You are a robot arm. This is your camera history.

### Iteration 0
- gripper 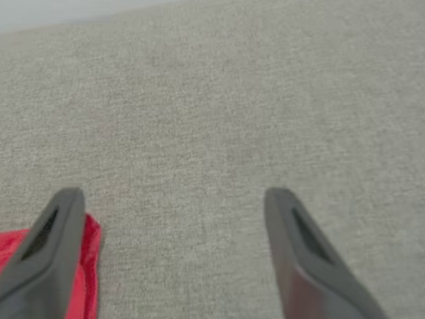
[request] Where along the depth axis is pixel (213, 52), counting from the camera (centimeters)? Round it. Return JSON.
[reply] {"value_cm": 30}
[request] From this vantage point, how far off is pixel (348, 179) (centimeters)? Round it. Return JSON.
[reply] {"value_cm": 22}
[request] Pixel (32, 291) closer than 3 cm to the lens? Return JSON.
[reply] {"value": false}

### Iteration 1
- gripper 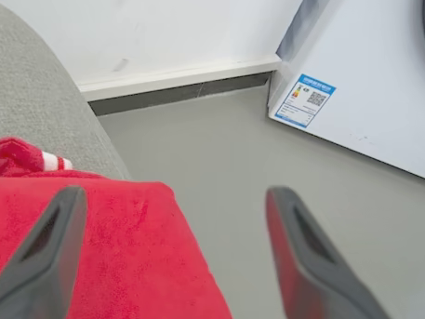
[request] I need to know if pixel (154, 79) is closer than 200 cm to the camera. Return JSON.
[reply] {"value": true}
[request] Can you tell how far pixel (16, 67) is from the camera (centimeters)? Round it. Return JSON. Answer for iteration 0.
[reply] {"value_cm": 33}
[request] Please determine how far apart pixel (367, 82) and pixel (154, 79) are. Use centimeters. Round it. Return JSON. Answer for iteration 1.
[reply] {"value_cm": 37}
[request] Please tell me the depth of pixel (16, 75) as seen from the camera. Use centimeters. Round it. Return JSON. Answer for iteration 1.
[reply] {"value_cm": 30}
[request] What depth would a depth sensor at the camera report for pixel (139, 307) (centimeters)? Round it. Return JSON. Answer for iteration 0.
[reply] {"value_cm": 18}
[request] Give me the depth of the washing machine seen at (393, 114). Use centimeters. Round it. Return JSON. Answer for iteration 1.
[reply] {"value_cm": 87}
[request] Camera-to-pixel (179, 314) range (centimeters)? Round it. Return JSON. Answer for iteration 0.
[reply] {"value_cm": 18}
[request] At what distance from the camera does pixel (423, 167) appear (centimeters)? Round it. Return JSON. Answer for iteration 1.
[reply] {"value_cm": 94}
